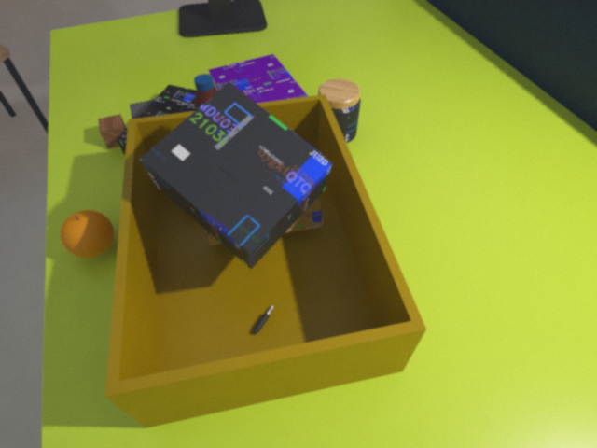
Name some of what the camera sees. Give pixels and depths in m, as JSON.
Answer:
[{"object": "box", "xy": [238, 173], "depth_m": 0.460}, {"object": "monitor", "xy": [221, 18], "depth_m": 1.025}, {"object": "cube", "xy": [111, 130], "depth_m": 0.717}]

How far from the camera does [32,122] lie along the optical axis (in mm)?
2019

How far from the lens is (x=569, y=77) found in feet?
2.58

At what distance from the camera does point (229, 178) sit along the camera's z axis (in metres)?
0.46

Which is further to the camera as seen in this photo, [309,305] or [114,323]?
[309,305]

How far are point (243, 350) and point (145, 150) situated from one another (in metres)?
0.34

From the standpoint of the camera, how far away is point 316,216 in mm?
594

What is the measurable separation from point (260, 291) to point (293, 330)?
0.07 m

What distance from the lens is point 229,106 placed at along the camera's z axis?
488mm

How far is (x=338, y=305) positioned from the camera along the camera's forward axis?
0.54 meters

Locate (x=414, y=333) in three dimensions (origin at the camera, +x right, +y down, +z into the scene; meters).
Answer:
(0.113, 0.107, 0.396)

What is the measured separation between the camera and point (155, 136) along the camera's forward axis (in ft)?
2.04

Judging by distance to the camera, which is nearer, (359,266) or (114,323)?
(114,323)

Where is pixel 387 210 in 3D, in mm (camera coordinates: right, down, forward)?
(141, -21, 646)

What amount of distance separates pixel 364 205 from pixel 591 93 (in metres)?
0.57

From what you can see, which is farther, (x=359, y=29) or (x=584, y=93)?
(x=359, y=29)

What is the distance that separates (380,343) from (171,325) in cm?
27.4

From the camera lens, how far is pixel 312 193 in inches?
19.36
